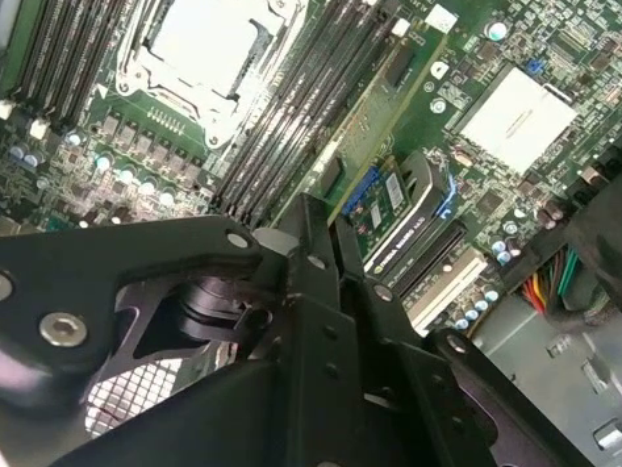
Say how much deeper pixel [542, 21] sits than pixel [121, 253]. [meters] 0.175
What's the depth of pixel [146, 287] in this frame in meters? 0.090
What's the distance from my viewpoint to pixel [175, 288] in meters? 0.105
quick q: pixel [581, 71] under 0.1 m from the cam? nope
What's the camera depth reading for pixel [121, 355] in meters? 0.091
